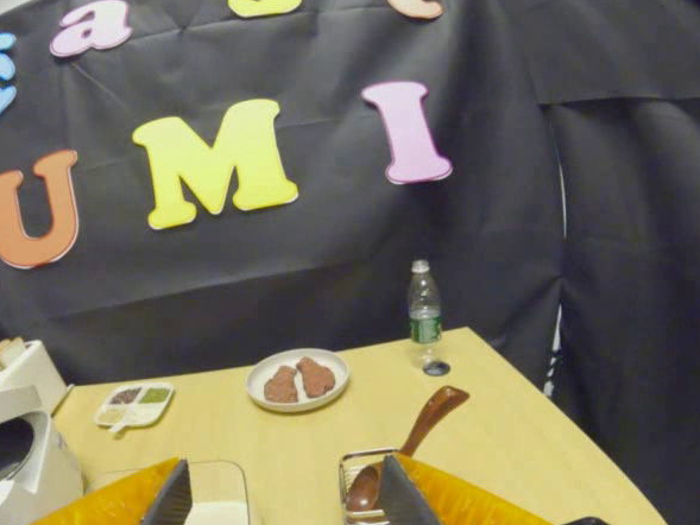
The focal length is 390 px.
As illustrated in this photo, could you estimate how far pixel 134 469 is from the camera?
17.58 inches

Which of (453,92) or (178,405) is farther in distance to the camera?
(453,92)

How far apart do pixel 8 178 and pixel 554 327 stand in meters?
1.535

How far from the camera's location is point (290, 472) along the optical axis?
1.478 ft

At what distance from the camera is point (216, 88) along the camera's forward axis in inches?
31.60

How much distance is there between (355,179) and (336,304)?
1.109ft

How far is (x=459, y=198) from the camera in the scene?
36.34 inches

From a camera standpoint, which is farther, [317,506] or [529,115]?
[529,115]

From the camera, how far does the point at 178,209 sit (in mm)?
817

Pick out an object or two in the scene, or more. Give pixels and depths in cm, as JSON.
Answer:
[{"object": "chopstick holder", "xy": [361, 524], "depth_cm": 31.6}, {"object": "wooden spoon", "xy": [434, 412], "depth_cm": 32.7}]

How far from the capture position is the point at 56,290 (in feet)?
2.425

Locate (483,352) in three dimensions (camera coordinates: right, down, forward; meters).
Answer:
(0.280, 0.196, 0.733)

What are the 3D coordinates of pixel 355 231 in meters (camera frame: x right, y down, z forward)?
(0.016, -0.084, 0.891)

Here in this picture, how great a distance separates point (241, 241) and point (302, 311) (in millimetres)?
235

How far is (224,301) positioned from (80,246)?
15.56 inches

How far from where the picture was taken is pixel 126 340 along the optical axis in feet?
2.641

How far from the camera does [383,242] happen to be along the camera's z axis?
0.907 metres

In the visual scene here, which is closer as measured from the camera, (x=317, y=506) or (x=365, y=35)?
(x=317, y=506)
